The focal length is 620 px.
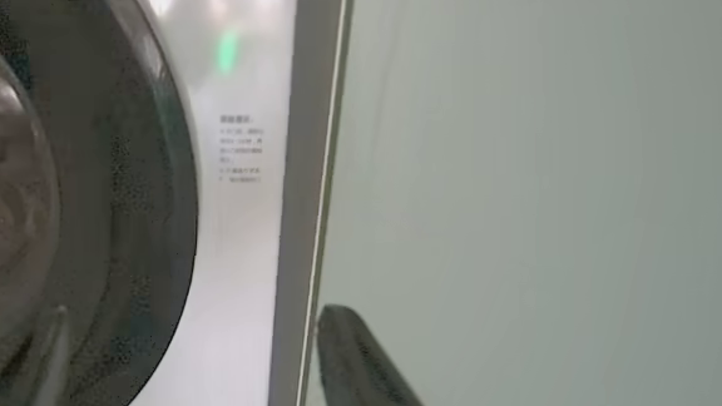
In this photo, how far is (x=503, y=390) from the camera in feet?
1.908

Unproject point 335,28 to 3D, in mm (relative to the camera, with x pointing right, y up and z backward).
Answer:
(-18, 117, -428)

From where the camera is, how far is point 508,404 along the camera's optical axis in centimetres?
58.9

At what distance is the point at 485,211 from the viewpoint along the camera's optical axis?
511 millimetres

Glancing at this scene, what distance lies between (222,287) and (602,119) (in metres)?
0.303

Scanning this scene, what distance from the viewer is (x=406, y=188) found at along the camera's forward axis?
0.486 m

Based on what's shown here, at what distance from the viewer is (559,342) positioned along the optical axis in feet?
1.894

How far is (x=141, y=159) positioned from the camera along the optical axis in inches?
14.62

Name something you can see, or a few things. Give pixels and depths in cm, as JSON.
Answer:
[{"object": "pale green cupboard", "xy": [579, 152], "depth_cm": 51.4}]

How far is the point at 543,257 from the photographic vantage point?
21.28 inches

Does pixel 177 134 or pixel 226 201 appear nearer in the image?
pixel 177 134

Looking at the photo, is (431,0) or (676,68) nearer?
(431,0)

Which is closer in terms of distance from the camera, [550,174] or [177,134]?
[177,134]

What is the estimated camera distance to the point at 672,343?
0.610 m

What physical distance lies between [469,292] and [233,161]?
0.749 ft

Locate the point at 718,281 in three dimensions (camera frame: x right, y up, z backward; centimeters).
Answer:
(28.7, -6.6, -59.8)

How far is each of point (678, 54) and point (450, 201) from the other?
0.606 ft

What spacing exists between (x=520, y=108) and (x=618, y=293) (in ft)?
0.627
